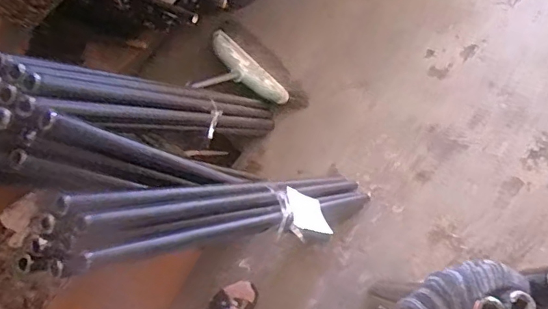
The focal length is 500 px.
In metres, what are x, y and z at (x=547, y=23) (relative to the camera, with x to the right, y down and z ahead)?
(0.765, -0.365, 1.348)

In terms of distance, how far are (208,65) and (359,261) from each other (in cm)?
68.7

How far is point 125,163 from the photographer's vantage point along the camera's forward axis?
649 millimetres

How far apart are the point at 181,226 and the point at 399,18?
3.106ft

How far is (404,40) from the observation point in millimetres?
1343

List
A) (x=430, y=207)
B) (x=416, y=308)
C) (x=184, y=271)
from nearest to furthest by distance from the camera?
(x=416, y=308) < (x=184, y=271) < (x=430, y=207)

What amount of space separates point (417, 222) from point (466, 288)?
839 millimetres

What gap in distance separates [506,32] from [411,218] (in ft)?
1.945

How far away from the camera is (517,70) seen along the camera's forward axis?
4.322 feet

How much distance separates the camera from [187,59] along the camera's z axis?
1.387 meters

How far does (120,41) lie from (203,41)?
225 mm

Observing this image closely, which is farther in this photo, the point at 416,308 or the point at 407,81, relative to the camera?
the point at 407,81

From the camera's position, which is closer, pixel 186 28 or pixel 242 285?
pixel 242 285

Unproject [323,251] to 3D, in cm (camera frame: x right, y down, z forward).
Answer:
(12.2, 23.7, 122.5)

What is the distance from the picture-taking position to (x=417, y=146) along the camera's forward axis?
4.237 ft

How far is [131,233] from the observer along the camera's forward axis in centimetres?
62.1

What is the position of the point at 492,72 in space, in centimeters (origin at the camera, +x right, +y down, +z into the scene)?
(59.5, -22.3, 132.4)

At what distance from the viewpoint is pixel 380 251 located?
1.226 meters

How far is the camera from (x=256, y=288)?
1.211m

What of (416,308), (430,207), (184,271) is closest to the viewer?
(416,308)

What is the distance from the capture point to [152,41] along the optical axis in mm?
1307

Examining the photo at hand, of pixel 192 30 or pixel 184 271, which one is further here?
pixel 192 30

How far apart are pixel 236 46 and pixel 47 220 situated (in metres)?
0.856
